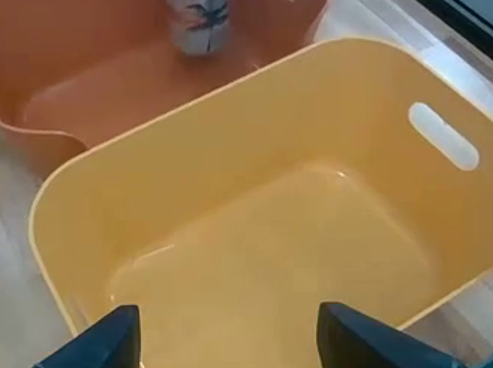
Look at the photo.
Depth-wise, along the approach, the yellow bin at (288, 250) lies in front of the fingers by 26 centimeters.
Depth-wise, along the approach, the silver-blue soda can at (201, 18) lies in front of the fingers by 36 centimeters.
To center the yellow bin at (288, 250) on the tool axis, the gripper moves 6 centimeters right and 8 centimeters down.
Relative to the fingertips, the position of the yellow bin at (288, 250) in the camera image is higher.
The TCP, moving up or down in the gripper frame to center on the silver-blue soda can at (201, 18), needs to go 9 centimeters up.
